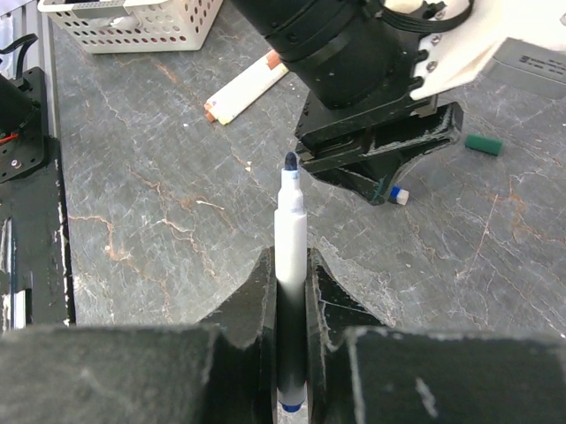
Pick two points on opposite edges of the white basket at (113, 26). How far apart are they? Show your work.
Actual size ~ 20.2 cm
Opposite edges: (60, 26), (210, 26)
Size in pixels = 210 - 60 = 150 px
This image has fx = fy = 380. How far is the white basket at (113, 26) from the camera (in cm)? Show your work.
Distance = focal length * actual size / size in pixels = 380 * 20.2 / 150 = 51.2 cm
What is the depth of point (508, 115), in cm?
35.0
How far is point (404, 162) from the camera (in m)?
0.23
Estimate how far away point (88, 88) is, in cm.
52.0
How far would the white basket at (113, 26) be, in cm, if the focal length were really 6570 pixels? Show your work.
Distance = focal length * actual size / size in pixels = 6570 * 20.2 / 150 = 884.8 cm
